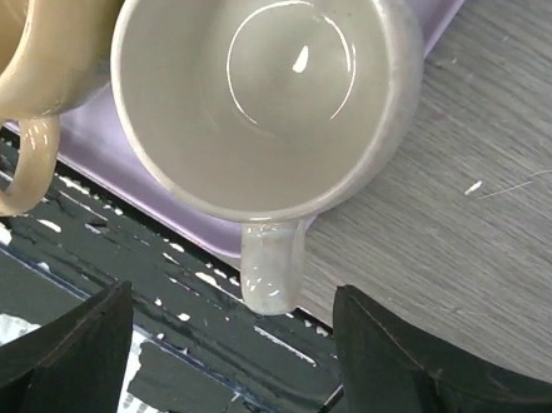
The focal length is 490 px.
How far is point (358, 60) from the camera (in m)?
0.194
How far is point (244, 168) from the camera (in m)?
0.169
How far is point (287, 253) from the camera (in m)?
0.158
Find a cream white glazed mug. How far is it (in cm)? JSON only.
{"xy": [268, 45], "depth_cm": 20.7}
